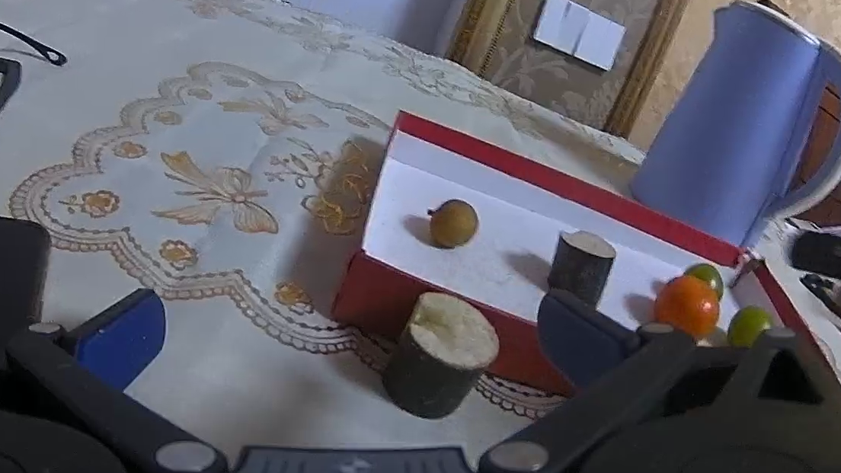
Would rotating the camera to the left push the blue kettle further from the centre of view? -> yes
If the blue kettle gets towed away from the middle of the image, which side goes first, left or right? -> right
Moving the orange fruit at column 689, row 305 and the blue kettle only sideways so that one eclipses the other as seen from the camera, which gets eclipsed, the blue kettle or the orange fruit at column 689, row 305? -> the blue kettle
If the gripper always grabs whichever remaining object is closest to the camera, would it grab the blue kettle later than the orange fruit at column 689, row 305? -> yes
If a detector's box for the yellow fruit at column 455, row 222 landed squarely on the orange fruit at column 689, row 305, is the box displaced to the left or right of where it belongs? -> right
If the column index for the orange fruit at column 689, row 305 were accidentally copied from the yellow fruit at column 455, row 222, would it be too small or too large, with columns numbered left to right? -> too small
